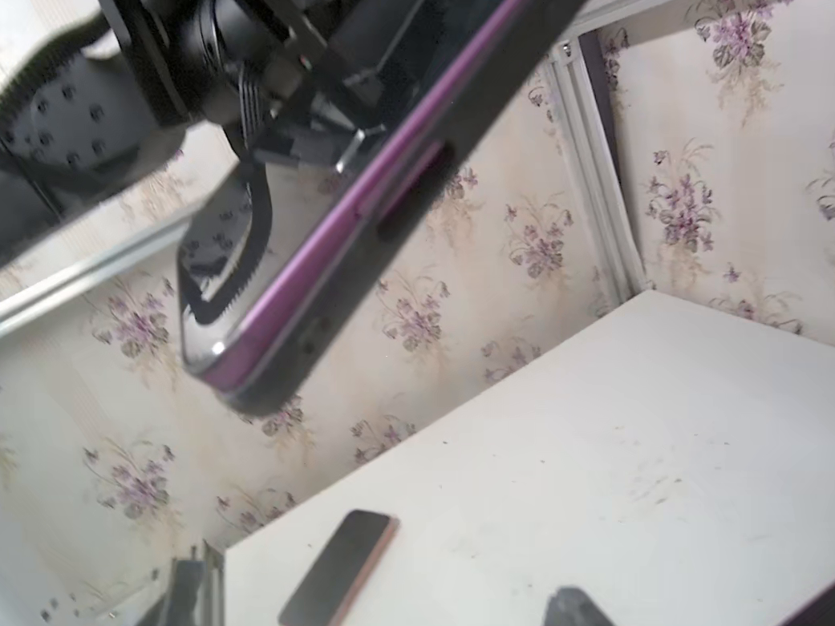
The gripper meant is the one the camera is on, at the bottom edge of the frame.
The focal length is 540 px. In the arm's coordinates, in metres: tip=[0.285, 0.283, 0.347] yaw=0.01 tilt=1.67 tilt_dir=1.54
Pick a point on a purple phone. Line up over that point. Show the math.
Purple phone: at (337, 228)
Where the gripper would land: below the image
Error right in the image ≈ 0.021 m
Error up in the image ≈ 0.015 m
Image right, in the arm's axes = (cos(yaw), sin(yaw)) = (cos(0.01), sin(0.01)) = (1.000, 0.010)
Image up, in the arm's axes = (-sin(yaw), cos(yaw)) = (-0.010, 1.000)
Move = error right * image right + error up * image up = 0.021 * (1.000, 0.010) + 0.015 * (-0.010, 1.000) = (0.021, 0.015) m
New position = tip + move = (0.285, 0.283) + (0.021, 0.015) = (0.306, 0.298) m
Length of the move = sqrt(0.021^2 + 0.015^2) = 0.026 m
Lined up before the move (within 0.02 m)? 0.026 >= 0.02, so no
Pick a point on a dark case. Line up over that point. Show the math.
Dark case: at (425, 179)
Where the gripper would land: below the image
Error right in the image ≈ 0.037 m
Error up in the image ≈ 0.018 m
Image right, in the arm's axes = (cos(yaw), sin(yaw)) = (cos(0.01), sin(0.01)) = (1.000, 0.010)
Image up, in the arm's axes = (-sin(yaw), cos(yaw)) = (-0.010, 1.000)
Move = error right * image right + error up * image up = 0.037 * (1.000, 0.010) + 0.018 * (-0.010, 1.000) = (0.037, 0.018) m
New position = tip + move = (0.285, 0.283) + (0.037, 0.018) = (0.322, 0.301) m
Length of the move = sqrt(0.037^2 + 0.018^2) = 0.041 m
Lined up before the move (within 0.02 m)? 0.041 >= 0.02, so no
